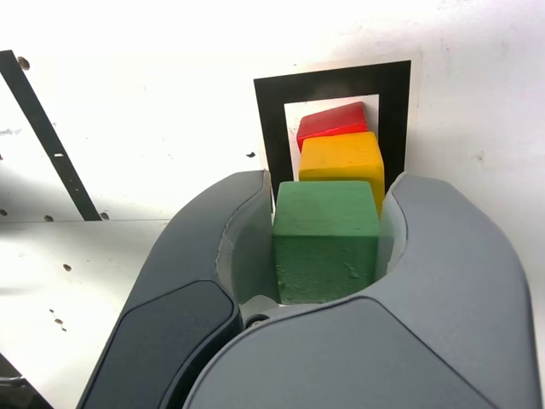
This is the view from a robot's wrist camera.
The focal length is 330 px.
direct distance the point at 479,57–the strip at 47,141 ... 32 cm.
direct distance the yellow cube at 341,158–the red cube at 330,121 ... 4 cm.
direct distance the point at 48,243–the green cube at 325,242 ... 34 cm.
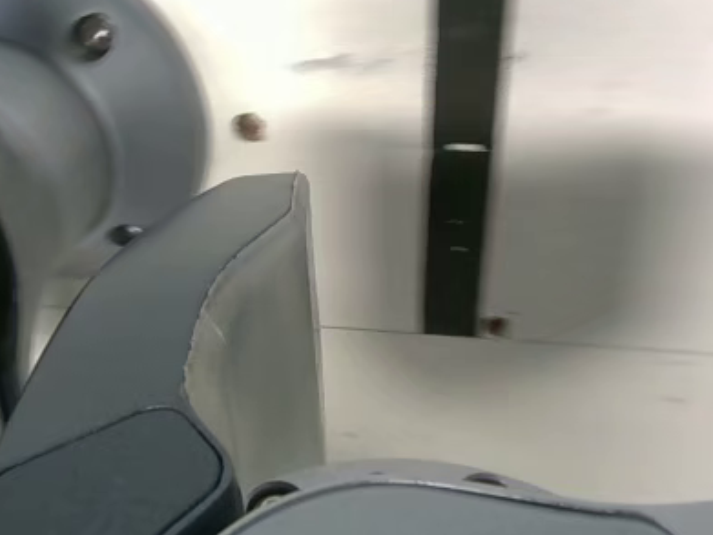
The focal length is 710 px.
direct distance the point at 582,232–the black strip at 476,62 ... 6 cm.
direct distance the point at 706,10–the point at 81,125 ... 16 cm.
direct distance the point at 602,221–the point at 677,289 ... 3 cm.
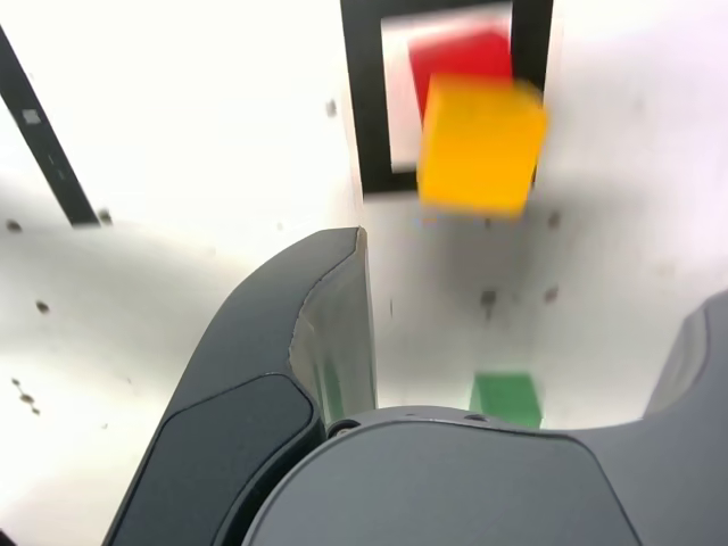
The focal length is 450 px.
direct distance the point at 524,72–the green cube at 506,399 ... 22 cm.
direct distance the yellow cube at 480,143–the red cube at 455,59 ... 4 cm.
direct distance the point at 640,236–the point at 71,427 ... 48 cm.
